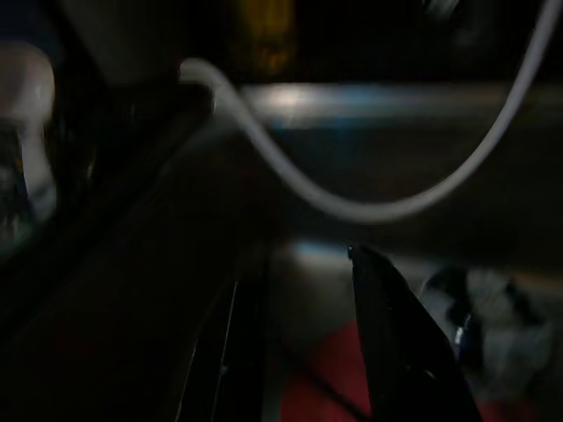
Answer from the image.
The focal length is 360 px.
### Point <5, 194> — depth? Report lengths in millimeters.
~233 mm

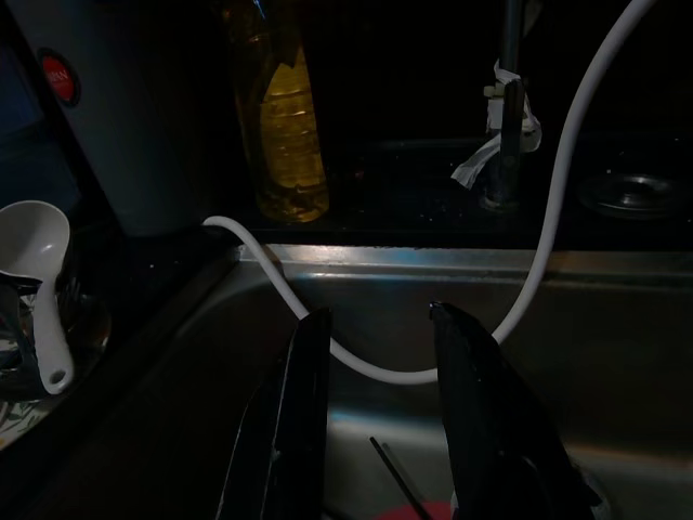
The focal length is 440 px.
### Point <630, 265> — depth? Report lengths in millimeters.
~327 mm

